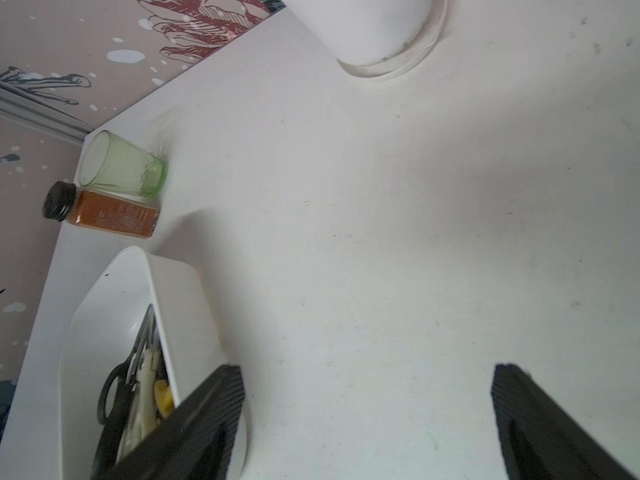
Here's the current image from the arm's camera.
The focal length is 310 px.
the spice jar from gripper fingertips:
43.4 centimetres
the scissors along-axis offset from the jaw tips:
15.3 centimetres
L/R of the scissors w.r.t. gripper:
Left
